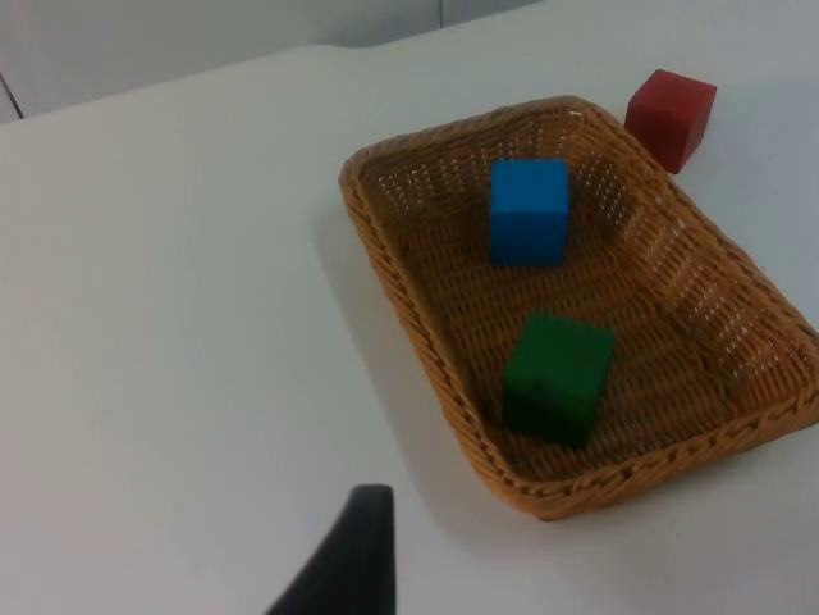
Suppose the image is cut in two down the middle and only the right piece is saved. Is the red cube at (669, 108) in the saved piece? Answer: Yes
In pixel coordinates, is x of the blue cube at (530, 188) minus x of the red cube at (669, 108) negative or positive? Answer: Negative
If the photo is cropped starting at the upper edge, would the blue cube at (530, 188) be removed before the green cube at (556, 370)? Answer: Yes
